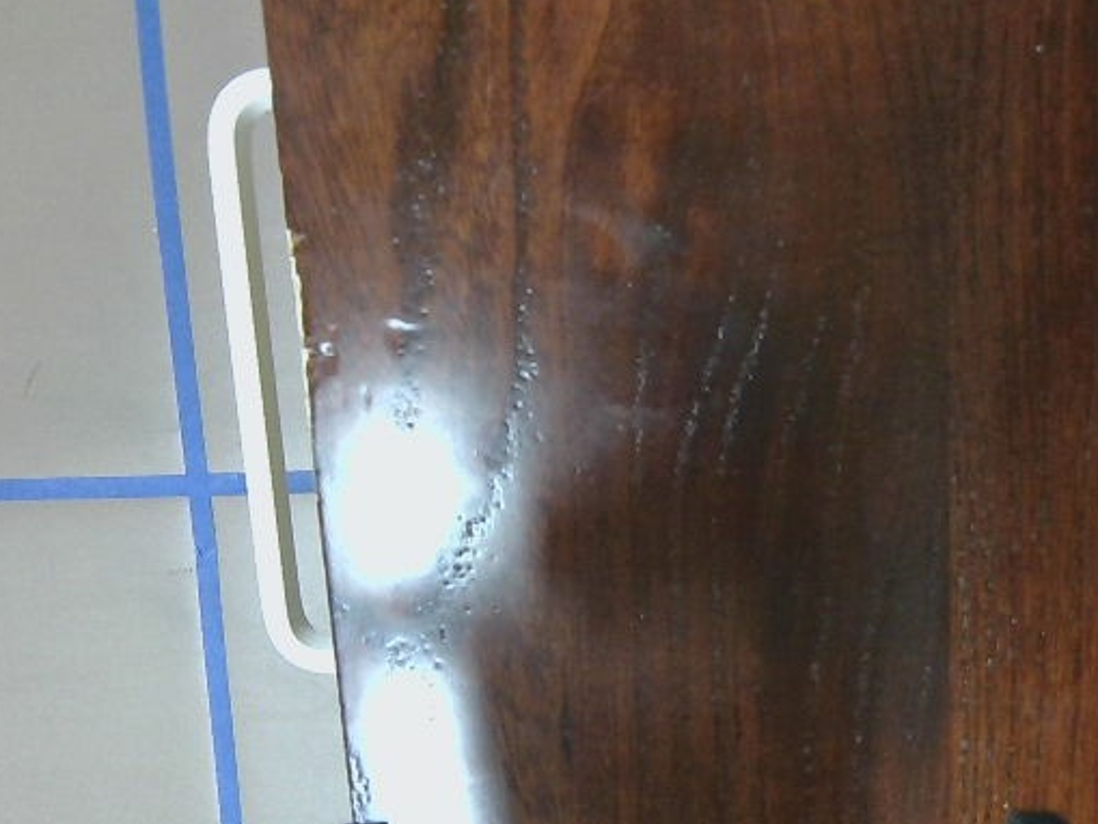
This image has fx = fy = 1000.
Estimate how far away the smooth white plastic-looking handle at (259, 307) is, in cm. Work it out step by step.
Real span ≈ 16.2 cm
Edge pixels: (234, 78), (299, 666)
Span in the image = √((299 − 234)² + (666 − 78)²) = 592 px
Distance = focal length × real span ÷ span in the image = 1000 × 16.2 ÷ 592 = 27.4 cm
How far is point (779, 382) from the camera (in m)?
0.225
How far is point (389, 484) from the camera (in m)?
0.231
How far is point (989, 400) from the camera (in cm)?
22.4
